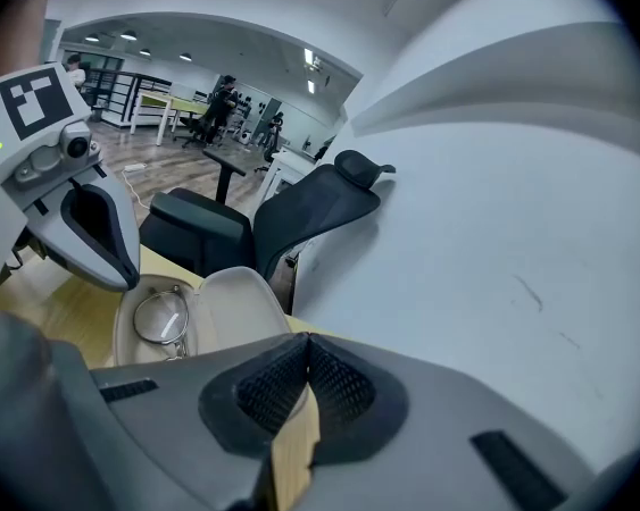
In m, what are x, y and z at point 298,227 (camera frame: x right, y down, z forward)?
(-0.082, -0.107, 0.652)

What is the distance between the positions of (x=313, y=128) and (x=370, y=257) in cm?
605.9

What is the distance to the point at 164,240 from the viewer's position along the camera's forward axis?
438mm

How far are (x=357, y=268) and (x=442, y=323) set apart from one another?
377 millimetres

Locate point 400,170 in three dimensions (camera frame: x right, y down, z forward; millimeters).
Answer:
(343, -356, 655)

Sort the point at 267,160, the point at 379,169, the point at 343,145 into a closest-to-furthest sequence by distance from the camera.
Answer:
1. the point at 379,169
2. the point at 343,145
3. the point at 267,160

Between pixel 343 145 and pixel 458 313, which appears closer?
pixel 458 313

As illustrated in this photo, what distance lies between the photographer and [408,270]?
1.391 ft

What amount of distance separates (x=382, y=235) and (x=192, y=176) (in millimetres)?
2157

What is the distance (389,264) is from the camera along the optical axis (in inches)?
19.72

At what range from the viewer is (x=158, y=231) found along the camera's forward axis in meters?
0.444

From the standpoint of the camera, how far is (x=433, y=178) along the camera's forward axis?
1.523 ft

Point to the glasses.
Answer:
[163, 319]

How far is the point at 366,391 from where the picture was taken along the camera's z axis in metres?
0.065

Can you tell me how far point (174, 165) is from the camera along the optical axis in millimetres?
1562

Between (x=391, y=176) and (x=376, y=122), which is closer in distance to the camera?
(x=391, y=176)

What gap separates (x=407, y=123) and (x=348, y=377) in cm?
113.5

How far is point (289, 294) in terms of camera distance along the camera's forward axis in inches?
49.14

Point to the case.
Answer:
[242,304]
